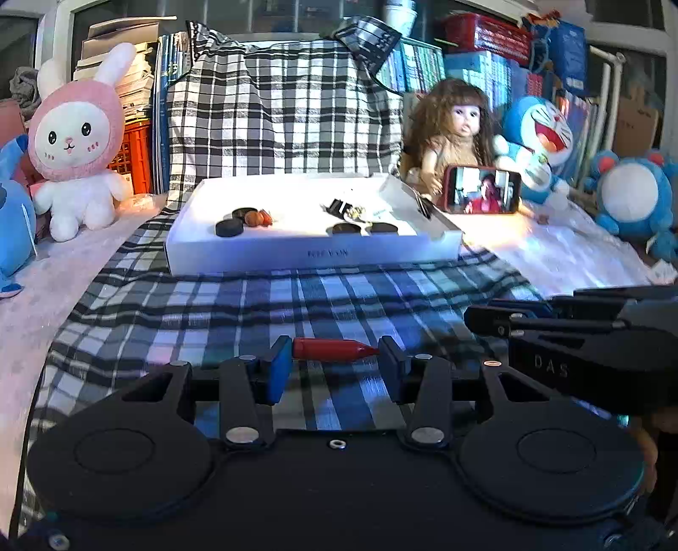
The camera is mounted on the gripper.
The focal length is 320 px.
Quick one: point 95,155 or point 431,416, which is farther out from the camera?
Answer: Point 95,155 is further away.
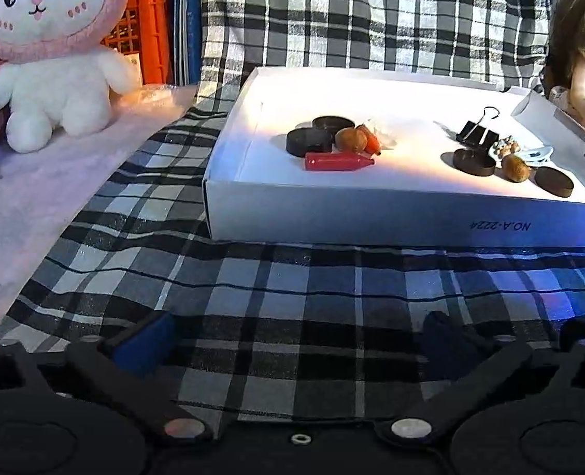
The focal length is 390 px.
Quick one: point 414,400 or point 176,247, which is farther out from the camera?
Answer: Point 176,247 is further away.
